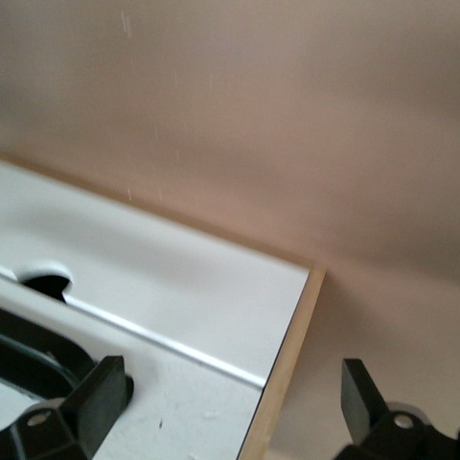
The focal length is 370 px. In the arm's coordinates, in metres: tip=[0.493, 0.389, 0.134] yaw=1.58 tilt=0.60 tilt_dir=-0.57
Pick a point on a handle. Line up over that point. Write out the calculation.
Handle: pixel (0, 335)
Going straight down, the gripper lands at: (308, 213)
Offset right in the image ≈ -0.131 m
Offset up in the image ≈ -0.015 m
Image right, in the arm's axes = (cos(yaw), sin(yaw)) = (cos(1.58), sin(1.58)) = (-0.009, 1.000)
Image up, in the arm's axes = (-sin(yaw), cos(yaw)) = (-1.000, -0.009)
Move = offset right × image right + offset up × image up = -0.131 × (-0.009, 1.000) + (-0.015) × (-1.000, -0.009) = (0.016, -0.131) m
Goal = tip + move = (0.493, 0.389) + (0.016, -0.131) = (0.509, 0.258) m
Length of the move = √(0.016² + (-0.131)²) = 0.132 m
Lined up already (within 0.02 m)? 0.132 ≥ 0.02, so no
